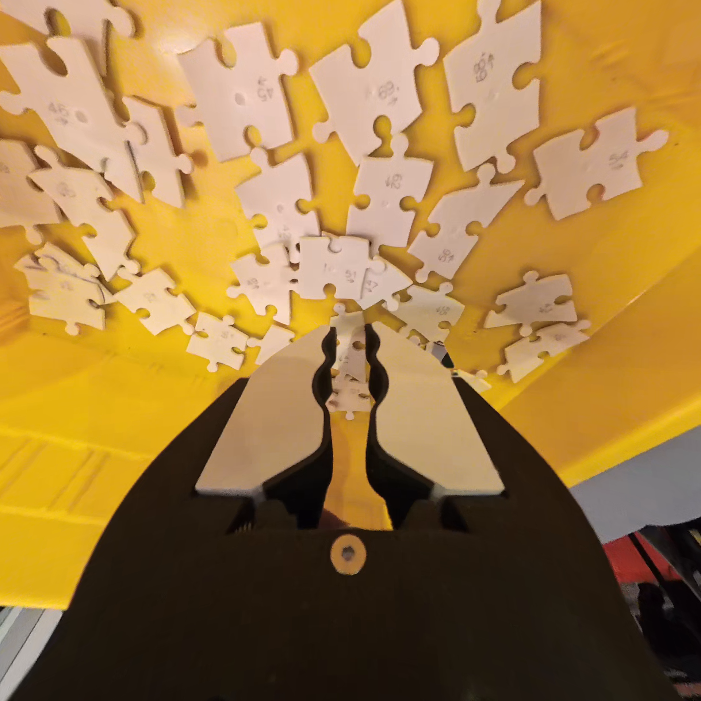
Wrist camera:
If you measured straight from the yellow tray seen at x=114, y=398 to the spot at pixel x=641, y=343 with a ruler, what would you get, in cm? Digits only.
24.4
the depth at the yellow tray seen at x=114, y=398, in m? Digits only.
0.145
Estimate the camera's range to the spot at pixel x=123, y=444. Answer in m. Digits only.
0.135
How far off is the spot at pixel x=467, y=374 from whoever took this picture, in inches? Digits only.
6.4
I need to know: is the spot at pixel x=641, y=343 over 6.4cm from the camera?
Yes
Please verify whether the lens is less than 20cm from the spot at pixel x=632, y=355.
Yes
